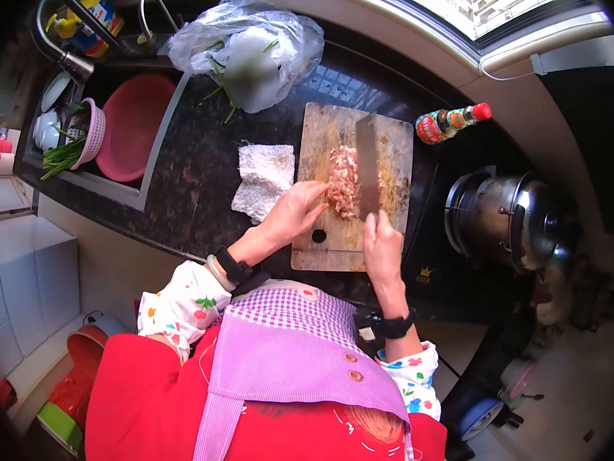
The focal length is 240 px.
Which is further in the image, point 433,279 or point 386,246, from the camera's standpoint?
point 433,279

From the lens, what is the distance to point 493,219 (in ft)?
1.19

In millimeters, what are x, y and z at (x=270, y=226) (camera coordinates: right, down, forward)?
(-54, -5, 344)

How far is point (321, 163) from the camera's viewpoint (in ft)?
1.48

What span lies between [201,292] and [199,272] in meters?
0.03

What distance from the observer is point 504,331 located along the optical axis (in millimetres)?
648

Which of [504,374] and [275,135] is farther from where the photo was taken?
[504,374]

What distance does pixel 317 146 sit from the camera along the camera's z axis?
444 millimetres

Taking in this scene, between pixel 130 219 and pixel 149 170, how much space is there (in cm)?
12.2

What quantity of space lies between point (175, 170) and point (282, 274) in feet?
1.05

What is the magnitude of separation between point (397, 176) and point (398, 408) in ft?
1.43

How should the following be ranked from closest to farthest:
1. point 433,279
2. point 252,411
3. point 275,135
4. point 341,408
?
point 252,411
point 341,408
point 275,135
point 433,279

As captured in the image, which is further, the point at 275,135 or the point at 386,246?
the point at 275,135

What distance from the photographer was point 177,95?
0.40 metres

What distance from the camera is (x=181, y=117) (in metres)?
0.41

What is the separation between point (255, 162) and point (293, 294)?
254 millimetres

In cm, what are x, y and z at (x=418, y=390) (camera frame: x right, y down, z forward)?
(17.0, 25.0, 27.4)

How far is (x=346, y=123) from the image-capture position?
17.45 inches

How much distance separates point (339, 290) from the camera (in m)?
0.51

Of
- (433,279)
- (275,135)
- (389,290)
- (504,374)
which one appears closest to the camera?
(389,290)

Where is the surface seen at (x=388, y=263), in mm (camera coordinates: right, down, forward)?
(121, 50, 332)

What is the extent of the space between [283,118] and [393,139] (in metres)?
0.24

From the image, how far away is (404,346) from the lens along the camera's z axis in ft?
1.04
